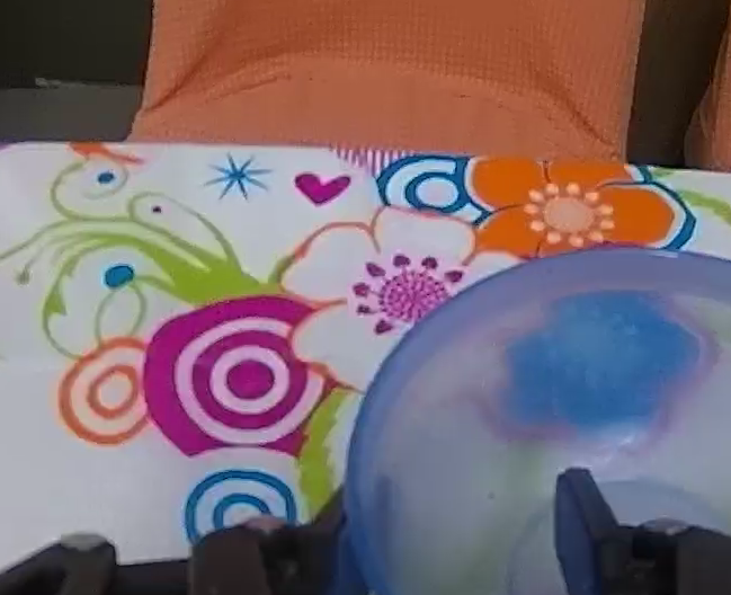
[INFO] the surface at 19,2 depth from viewpoint: 126.0 centimetres
[INFO] distance from camera to the surface at 703,147: 69.7 centimetres
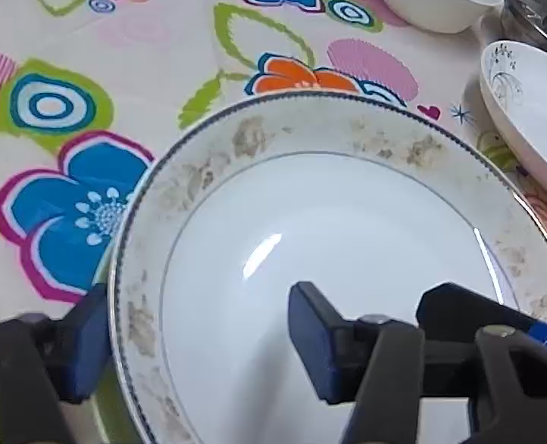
[INFO] the main plate at pixel 332,183 depth from viewpoint: 21.1 centimetres
[INFO] distance from camera to the surface at 275,309: 18.1 centimetres
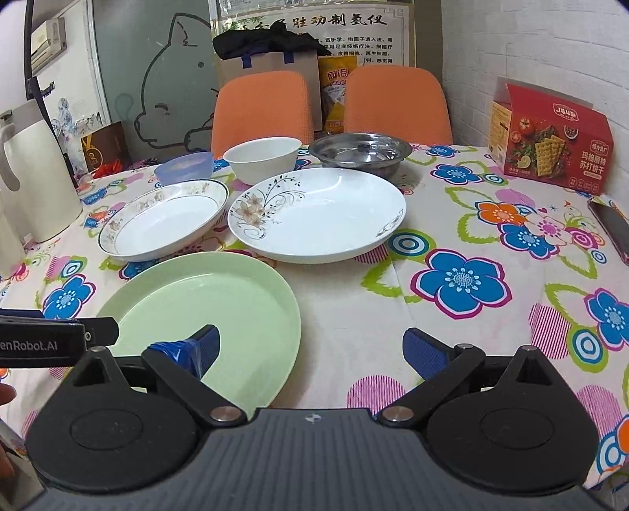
[INFO] the surface at 94,102 depth from viewpoint: 129.1 centimetres
[INFO] distance from camera to the flowered white plate at pixel 319,214: 33.3 centimetres
